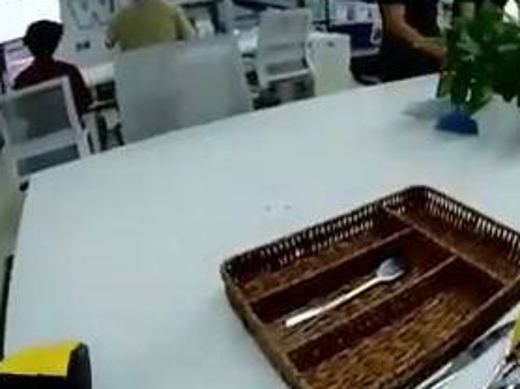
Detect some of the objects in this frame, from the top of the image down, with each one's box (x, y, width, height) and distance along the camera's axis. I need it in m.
- white office chair: [254, 7, 60, 92], 3.027 m
- white office chair: [176, 36, 77, 91], 1.313 m
- computer monitor: [4, 41, 30, 45], 2.309 m
- white office chair: [114, 43, 66, 101], 1.236 m
- silver spoon: [284, 256, 124, 73], 0.504 m

